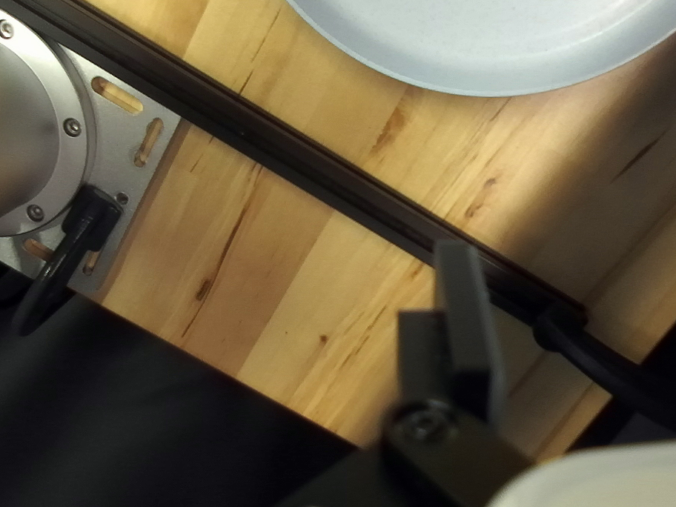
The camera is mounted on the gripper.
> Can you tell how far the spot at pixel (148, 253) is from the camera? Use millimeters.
roughly 453 mm
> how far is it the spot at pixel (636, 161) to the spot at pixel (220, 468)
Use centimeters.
roughly 29.2 cm
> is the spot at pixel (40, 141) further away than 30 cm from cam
yes
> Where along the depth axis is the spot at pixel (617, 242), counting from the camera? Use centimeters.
roughly 40.8 cm
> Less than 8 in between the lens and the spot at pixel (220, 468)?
no
